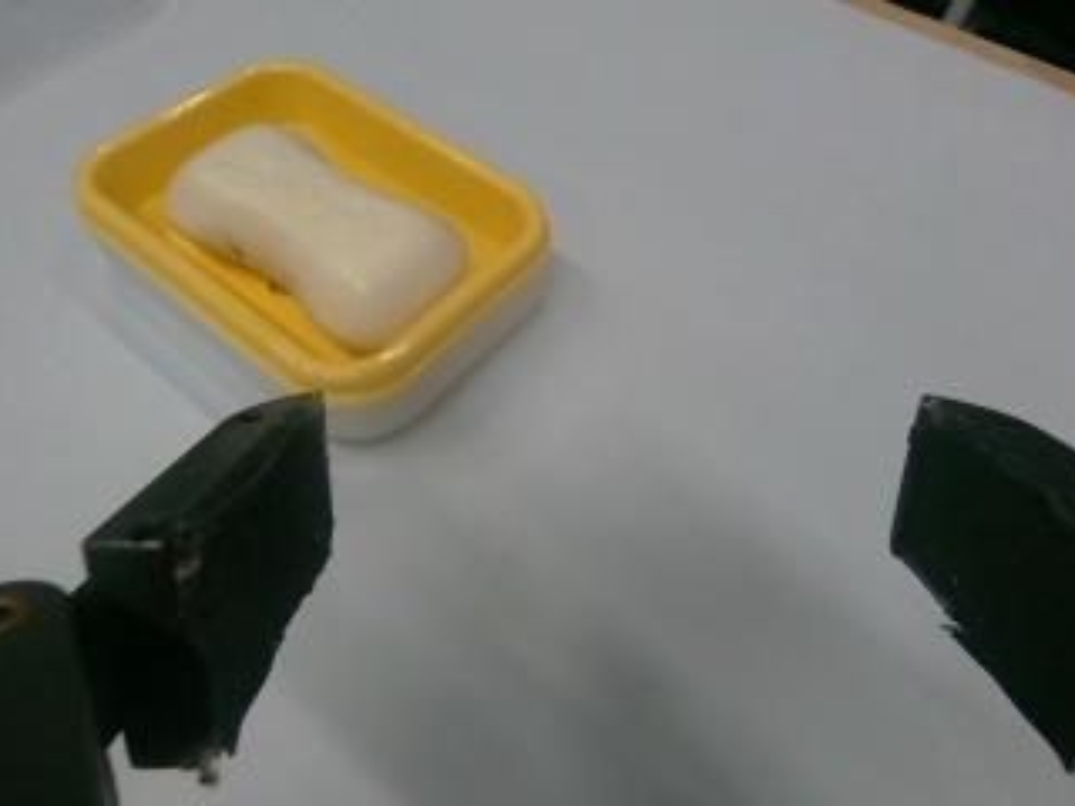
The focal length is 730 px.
- 9.2cm of clearance, enough for the soap bar located at column 361, row 253? Reply YES or NO.
- YES.
